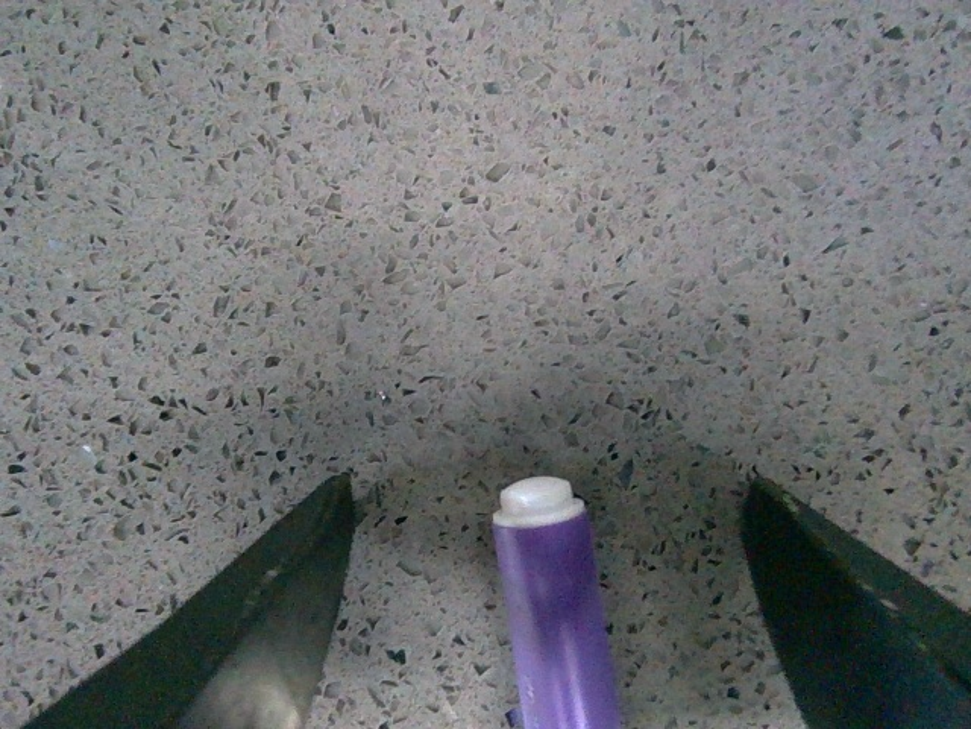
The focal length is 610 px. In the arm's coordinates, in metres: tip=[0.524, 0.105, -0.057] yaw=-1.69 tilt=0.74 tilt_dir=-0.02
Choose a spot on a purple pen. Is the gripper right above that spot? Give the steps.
Purple pen: pixel (540, 524)
Spot straight below the gripper: (538, 501)
Gap right in the image ≈ 0.000 m
Gap up in the image ≈ -0.003 m
Image right, in the arm's axes = (cos(yaw), sin(yaw)) = (cos(-1.69), sin(-1.69)) = (-0.119, -0.993)
Image up, in the arm's axes = (-sin(yaw), cos(yaw)) = (0.993, -0.119)
Move = gap right × image right + gap up × image up = 0.000 × (-0.119, -0.993) + (-0.003) × (0.993, -0.119) = (-0.003, 0.000) m
Goal = tip + move = (0.524, 0.105) + (-0.003, 0.000) = (0.521, 0.105) m
Distance to move = √((-0.003)² + 0.000²) = 0.003 m
Lined up (within 0.02 m)? 0.003 < 0.02, so yes
